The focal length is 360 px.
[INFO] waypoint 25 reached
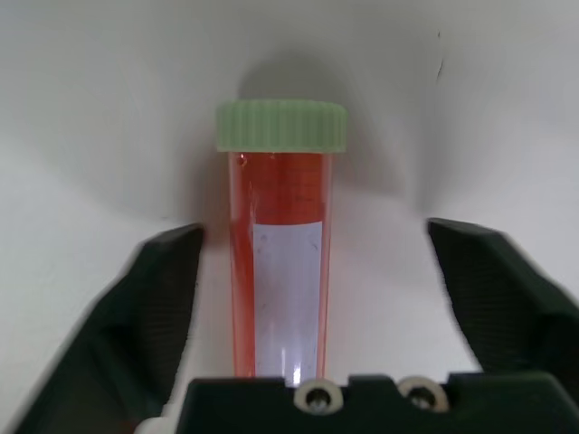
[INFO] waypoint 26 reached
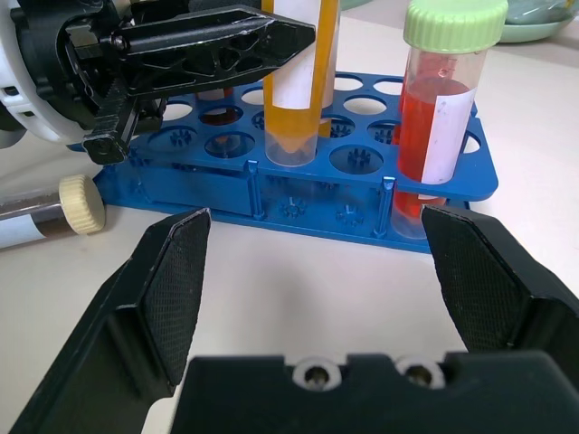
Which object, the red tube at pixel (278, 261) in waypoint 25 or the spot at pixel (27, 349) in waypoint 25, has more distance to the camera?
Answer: the spot at pixel (27, 349) in waypoint 25
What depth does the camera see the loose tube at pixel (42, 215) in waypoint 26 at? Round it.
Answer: 0.19 meters
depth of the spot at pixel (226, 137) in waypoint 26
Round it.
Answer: 0.21 meters
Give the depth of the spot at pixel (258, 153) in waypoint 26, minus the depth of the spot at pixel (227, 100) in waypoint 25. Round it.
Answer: 0.09 meters
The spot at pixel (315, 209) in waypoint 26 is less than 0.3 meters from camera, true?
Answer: yes
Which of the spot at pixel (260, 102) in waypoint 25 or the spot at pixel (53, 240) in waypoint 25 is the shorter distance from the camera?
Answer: the spot at pixel (260, 102) in waypoint 25
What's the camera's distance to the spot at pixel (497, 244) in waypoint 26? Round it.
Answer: 0.07 meters
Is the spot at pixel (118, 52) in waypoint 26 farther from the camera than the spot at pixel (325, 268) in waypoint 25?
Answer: yes
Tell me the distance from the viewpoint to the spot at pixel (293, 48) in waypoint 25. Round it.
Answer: 0.10 meters
